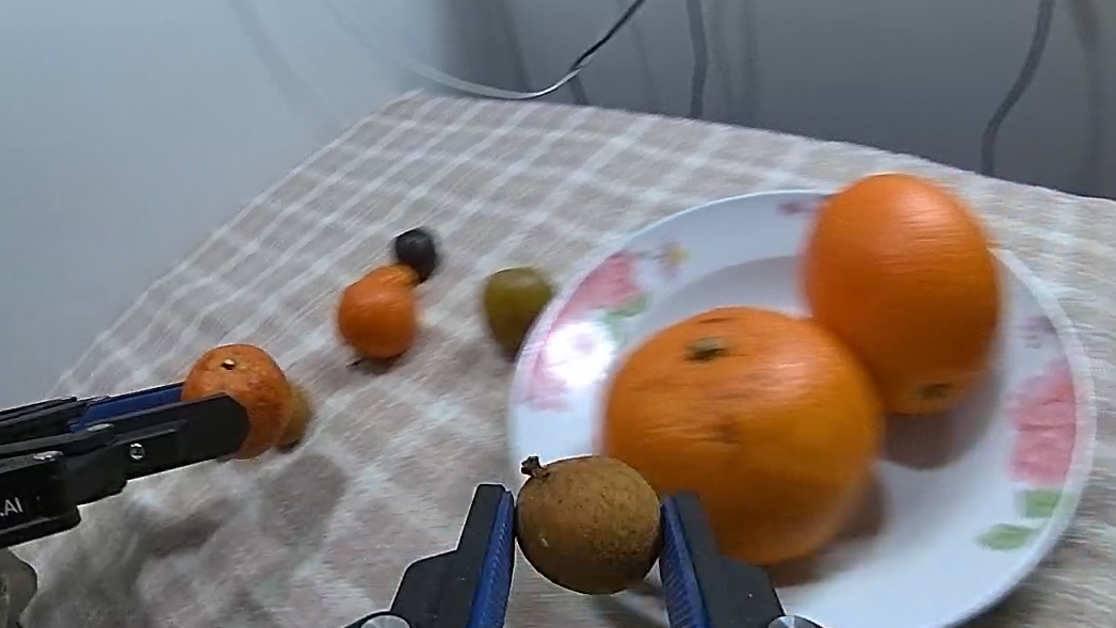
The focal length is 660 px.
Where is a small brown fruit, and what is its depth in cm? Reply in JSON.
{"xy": [589, 525], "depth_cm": 11.2}
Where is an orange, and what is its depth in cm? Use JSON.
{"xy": [237, 391], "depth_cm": 18.8}
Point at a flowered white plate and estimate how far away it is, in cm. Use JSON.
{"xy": [1050, 463], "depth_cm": 14.4}
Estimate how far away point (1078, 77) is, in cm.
32.5
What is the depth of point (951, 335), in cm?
15.6
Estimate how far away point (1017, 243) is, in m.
0.245
